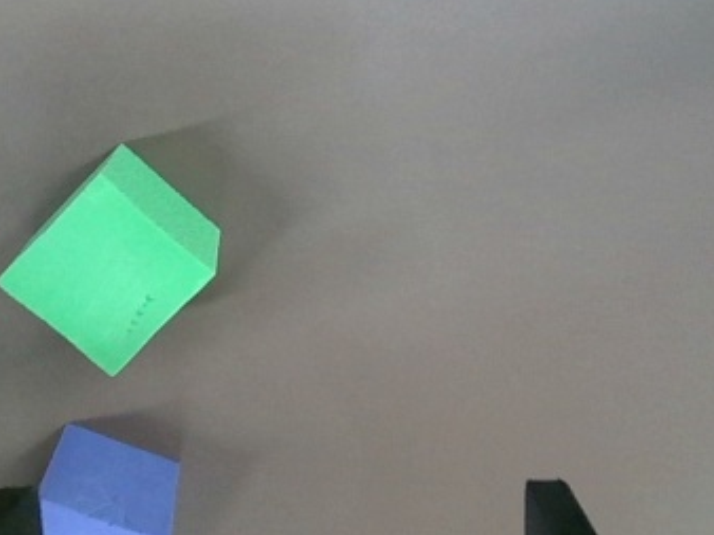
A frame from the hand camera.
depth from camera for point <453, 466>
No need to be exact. About 17 in
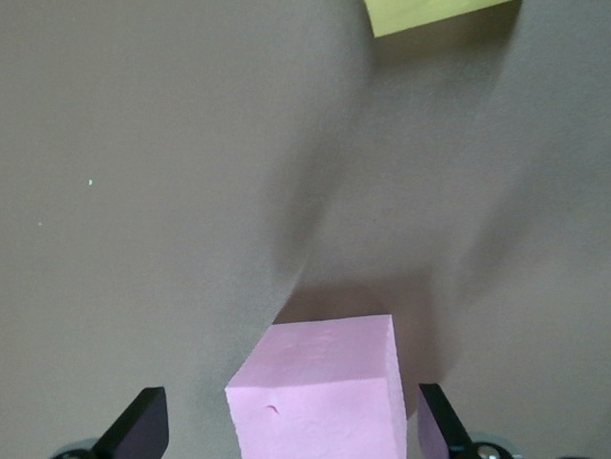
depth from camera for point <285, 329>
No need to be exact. About 8 in
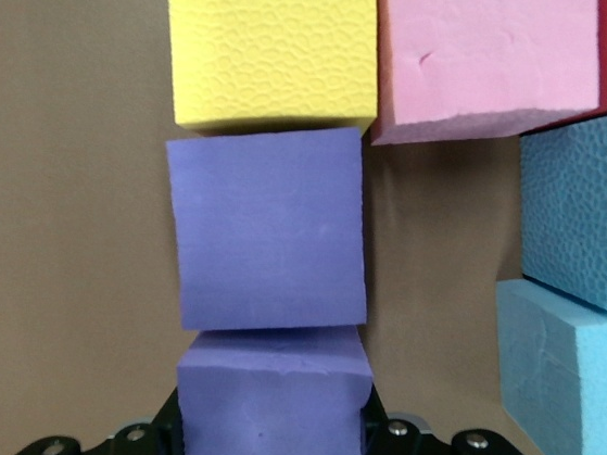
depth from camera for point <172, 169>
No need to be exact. About 5 in
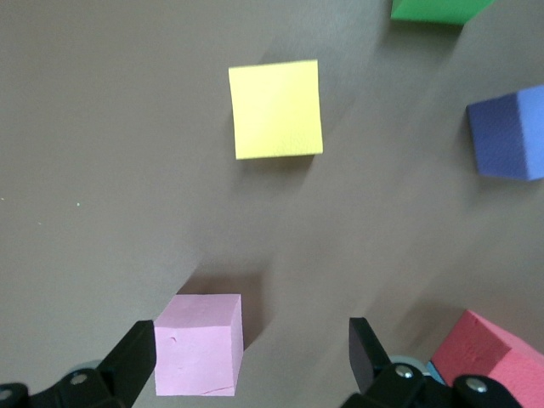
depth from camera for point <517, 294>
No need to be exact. About 12 in
